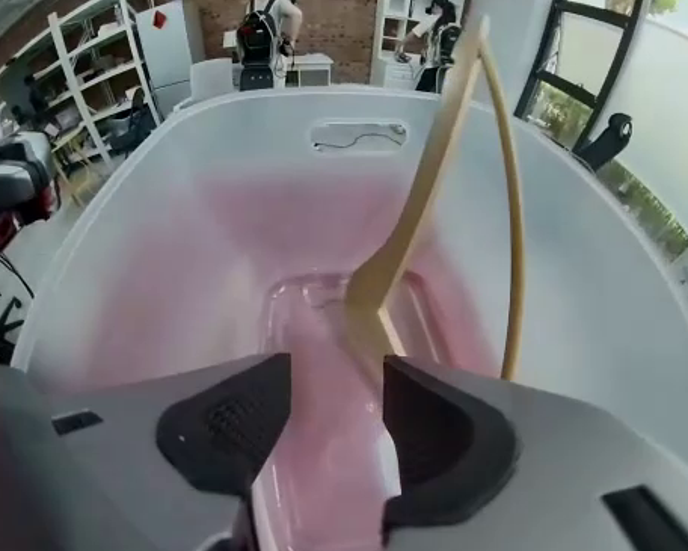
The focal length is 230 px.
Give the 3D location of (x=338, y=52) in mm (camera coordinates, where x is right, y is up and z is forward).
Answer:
(-51, 2832, 2101)

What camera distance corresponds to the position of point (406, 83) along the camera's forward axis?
2068 mm

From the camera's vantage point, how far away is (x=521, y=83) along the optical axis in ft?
5.395

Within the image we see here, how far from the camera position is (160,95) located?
161.0 centimetres

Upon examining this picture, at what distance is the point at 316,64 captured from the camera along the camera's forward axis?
1765 millimetres

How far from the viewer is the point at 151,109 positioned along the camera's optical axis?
1684 mm

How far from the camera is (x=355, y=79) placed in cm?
245.6

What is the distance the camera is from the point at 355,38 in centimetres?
197.5

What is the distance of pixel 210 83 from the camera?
1.553 metres

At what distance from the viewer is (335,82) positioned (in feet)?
8.040
